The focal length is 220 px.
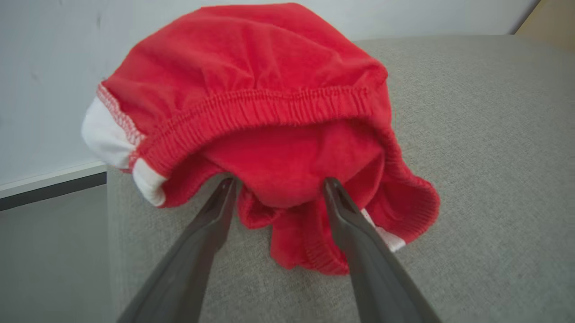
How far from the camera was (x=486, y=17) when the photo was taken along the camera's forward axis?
50.8 centimetres

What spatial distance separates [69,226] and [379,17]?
0.76 m

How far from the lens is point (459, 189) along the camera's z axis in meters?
0.14

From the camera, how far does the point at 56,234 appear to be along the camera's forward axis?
1.343ft

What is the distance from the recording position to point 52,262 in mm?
382

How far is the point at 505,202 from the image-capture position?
132mm

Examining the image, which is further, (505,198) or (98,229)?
(98,229)

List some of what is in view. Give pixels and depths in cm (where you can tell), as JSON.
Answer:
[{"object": "light-grey seat", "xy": [485, 134], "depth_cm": 16.6}, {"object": "bunched red garment", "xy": [269, 67]}]

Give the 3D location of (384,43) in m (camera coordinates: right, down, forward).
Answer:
(0.114, -0.160, 0.252)

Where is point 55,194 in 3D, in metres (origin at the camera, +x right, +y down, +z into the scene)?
(-0.508, 0.035, 0.449)

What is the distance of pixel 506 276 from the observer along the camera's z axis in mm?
108

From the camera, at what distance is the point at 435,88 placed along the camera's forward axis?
198 millimetres

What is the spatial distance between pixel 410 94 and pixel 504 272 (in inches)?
5.84

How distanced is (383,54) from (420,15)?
36.3 cm

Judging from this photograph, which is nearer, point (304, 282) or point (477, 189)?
point (304, 282)

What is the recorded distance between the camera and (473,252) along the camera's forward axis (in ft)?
0.38

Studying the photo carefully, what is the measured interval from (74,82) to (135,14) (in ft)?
0.50

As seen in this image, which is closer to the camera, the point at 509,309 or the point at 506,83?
the point at 509,309
